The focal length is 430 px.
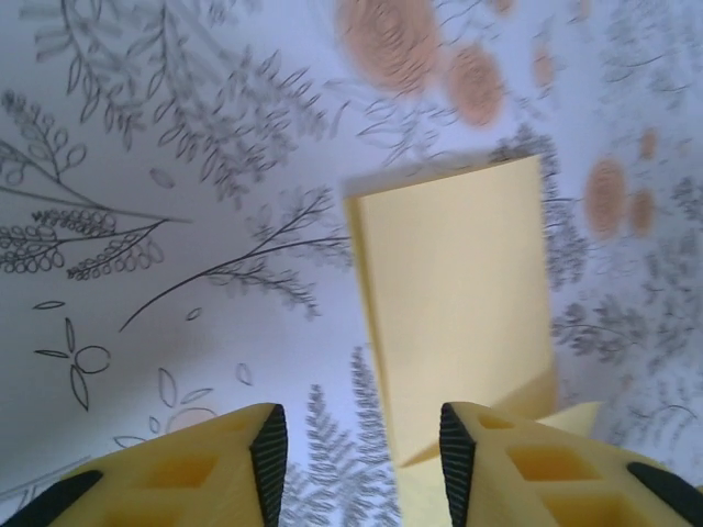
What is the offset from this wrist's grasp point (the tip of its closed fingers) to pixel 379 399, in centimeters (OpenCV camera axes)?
(0.6, 1.1, 5.0)

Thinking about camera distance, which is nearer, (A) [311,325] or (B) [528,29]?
(A) [311,325]

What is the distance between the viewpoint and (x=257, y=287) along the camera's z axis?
0.116 m

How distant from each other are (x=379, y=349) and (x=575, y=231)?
12.2 centimetres

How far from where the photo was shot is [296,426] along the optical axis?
127 mm

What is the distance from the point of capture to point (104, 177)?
9.4 cm

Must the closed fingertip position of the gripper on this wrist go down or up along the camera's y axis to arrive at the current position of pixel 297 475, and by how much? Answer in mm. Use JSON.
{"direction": "down", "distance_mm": 30}

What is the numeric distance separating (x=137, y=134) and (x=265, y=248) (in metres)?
0.041

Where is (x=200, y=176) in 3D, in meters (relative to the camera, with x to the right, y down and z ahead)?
(-0.038, -0.022, 0.105)

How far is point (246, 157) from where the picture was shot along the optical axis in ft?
0.366

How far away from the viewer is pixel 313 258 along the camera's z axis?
4.93 inches

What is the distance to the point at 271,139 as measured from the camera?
4.52 inches

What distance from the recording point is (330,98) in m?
0.123

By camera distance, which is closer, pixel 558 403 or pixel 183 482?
pixel 183 482

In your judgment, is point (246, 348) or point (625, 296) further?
point (625, 296)

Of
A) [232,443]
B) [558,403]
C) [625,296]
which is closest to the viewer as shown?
[232,443]

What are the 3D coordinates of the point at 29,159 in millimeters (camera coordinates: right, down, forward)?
(-67, -21, 86)

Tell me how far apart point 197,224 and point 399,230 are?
65mm

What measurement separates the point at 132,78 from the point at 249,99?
2.7 centimetres

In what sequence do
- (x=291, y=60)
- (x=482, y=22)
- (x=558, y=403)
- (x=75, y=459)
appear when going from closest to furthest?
(x=75, y=459) → (x=291, y=60) → (x=482, y=22) → (x=558, y=403)

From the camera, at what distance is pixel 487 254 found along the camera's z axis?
16.8 centimetres

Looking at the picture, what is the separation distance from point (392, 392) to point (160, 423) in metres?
0.074

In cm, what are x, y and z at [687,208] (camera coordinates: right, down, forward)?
(21.5, -3.6, 27.4)

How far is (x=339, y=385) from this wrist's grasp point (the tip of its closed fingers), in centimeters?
4.2

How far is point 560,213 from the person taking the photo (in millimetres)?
194

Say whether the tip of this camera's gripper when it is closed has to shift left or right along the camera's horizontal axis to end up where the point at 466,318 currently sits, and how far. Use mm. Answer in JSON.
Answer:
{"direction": "right", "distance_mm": 41}

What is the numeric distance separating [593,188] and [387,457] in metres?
0.160
